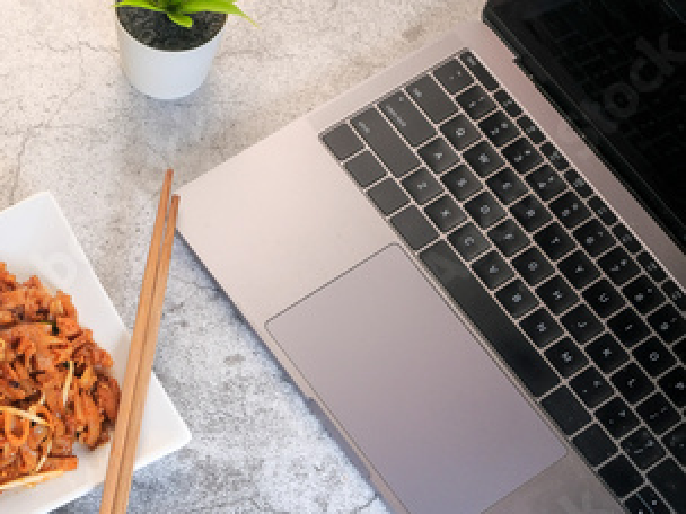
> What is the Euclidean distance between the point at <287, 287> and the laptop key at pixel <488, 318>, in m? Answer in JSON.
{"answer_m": 0.103}
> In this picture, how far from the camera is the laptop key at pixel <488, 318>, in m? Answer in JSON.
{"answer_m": 0.897}
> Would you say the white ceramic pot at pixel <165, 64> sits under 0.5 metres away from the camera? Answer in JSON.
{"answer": false}
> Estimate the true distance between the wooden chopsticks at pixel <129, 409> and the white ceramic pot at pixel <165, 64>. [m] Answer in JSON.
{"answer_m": 0.191}
